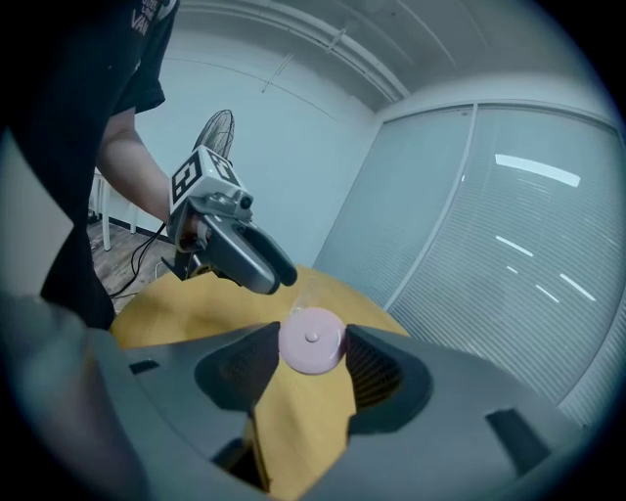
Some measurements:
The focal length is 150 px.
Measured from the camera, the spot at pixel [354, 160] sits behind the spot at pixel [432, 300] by 0.87 m.
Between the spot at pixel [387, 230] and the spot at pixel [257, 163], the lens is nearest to the spot at pixel [387, 230].
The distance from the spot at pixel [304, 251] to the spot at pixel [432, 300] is 1.40 m.
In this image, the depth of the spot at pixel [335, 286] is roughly 0.74 m.
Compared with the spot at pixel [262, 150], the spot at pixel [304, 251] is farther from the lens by 0.51 m.
